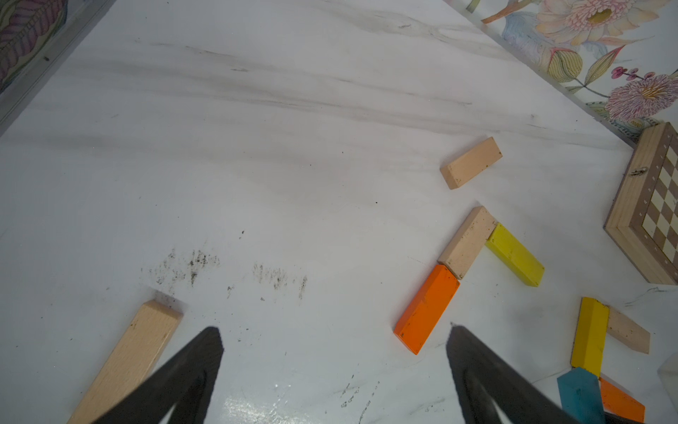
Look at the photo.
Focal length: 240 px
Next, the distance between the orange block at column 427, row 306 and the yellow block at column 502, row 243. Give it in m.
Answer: Best guess: 0.128 m.
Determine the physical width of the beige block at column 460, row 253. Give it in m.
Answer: Just about 0.033 m.
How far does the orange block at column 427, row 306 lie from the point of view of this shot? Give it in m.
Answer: About 0.251 m from the camera.
